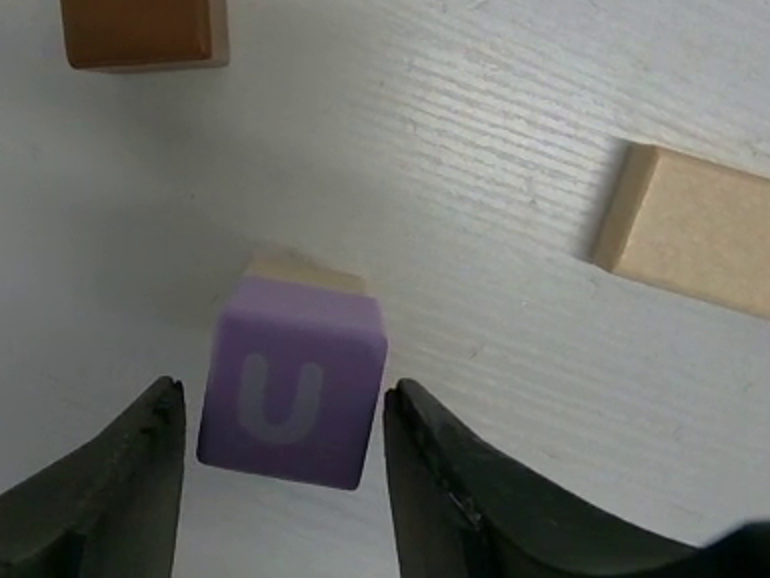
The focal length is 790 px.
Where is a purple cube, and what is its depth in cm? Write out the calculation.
Location: (299, 347)
Endpoints: (212, 366), (379, 395)
Apparent size = √((379 - 212)² + (395 - 366)²) = 169 px
Physical size ≈ 3.0 cm
Depth = focal length × physical size / apparent size = 790 × 3.0 / 169 = 14.0 cm
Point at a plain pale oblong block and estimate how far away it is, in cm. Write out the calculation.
Location: (695, 227)
Endpoints: (731, 306), (768, 180)
Apparent size = √((768 - 731)² + (306 - 180)²) = 131 px
Physical size ≈ 2.8 cm
Depth = focal length × physical size / apparent size = 790 × 2.8 / 131 = 16.9 cm
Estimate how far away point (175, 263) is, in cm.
19.2
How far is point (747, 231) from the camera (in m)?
0.17
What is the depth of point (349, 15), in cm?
17.8
